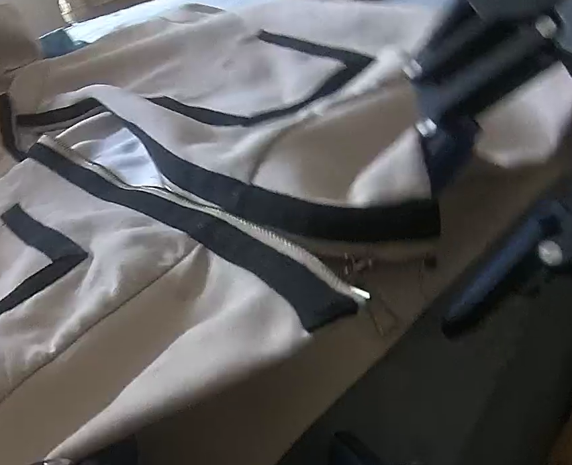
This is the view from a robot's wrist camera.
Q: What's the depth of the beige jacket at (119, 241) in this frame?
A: 209mm
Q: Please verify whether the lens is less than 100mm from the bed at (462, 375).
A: No
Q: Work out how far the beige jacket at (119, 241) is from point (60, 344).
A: 58mm
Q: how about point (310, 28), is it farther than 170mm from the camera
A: Yes
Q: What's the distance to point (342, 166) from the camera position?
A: 217mm
